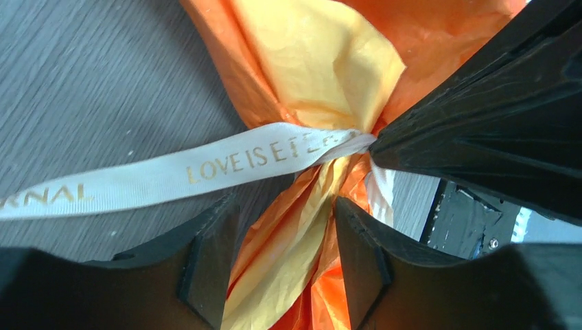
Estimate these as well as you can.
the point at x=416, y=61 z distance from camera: 15.9 cm
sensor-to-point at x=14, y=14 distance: 14.7 cm
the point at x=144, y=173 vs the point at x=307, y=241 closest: The point at x=307, y=241
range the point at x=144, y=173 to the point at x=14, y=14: 9.9 cm
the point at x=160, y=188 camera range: 17.0 cm
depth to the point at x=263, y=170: 14.6 cm
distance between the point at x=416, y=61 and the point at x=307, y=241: 11.1 cm
